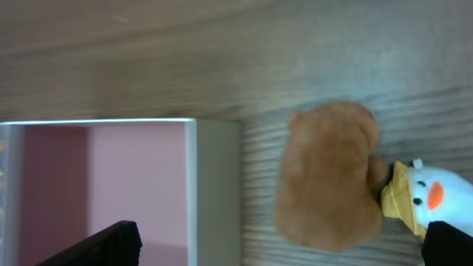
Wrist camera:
Q1. How far is the white duck plush @ column 465, row 214 from me, looking through this camera?
A1. 20.1 centimetres.

Q2. What forward distance along the gripper's pointing direction separates the fingertips from the brown plush @ column 328, row 186?
A2. 9.6 centimetres.

Q3. What lateral offset separates the white duck plush @ column 465, row 214 from the gripper's fingertips?
A3. 12.7 centimetres right.

Q4. What is the lateral distance, with direction, from the gripper tips to the brown plush @ column 328, row 186?
A4. 3.4 centimetres right.

